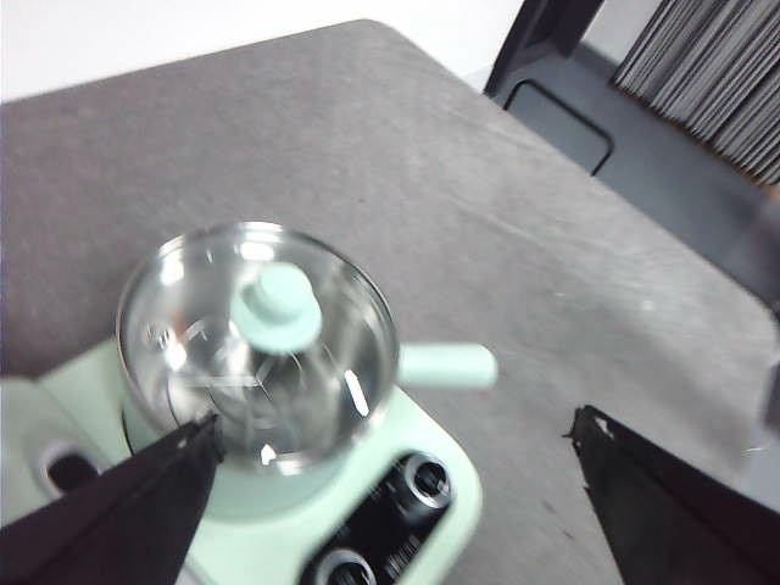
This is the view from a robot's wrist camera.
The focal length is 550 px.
How far to go forward till I'm level with the lid at (248, 323)?
165 millimetres
Which way is the lid at (248, 323), left or right of the gripper jaws?
left
Is 100 millimetres more than the distance from the fingertips to the knob at (343, 567)? Return a boolean.
false
